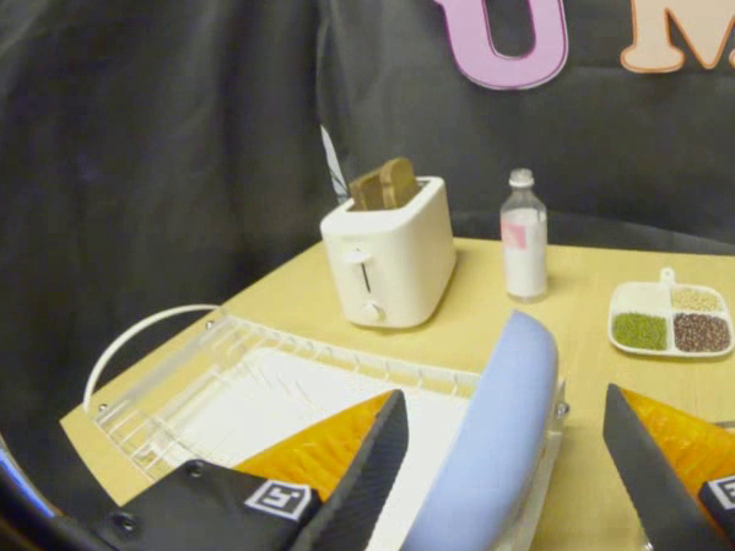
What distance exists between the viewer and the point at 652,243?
68.2 cm

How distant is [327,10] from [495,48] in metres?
0.479

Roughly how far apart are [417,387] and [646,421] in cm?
31.7

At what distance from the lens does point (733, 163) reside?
1.565 feet

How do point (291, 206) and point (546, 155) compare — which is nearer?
point (546, 155)

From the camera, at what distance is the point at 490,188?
0.866m

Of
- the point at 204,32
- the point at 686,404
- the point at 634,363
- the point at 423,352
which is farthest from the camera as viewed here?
the point at 204,32

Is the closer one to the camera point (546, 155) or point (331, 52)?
point (546, 155)

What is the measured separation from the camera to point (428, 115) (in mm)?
851

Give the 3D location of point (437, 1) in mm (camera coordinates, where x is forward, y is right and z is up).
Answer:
(673, 91, 671)

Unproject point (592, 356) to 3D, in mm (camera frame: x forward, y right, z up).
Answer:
(381, 236, -108)

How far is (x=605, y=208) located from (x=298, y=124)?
2.525 feet

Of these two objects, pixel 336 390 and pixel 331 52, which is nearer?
pixel 336 390

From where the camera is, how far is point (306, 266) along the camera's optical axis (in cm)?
75.9

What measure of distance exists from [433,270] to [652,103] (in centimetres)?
54.3

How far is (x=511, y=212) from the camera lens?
0.478 m

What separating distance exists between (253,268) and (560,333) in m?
0.737

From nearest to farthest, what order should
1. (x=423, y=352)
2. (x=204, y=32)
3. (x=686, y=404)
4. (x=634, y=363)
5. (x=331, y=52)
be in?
(x=686, y=404)
(x=634, y=363)
(x=423, y=352)
(x=204, y=32)
(x=331, y=52)

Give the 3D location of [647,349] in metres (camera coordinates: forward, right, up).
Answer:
(0.343, 0.285, -0.099)

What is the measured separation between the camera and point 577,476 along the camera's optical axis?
261 millimetres

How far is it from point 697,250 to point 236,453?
34.83 inches

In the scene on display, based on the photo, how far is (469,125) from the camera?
2.651ft

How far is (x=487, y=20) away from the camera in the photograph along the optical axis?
2.092ft
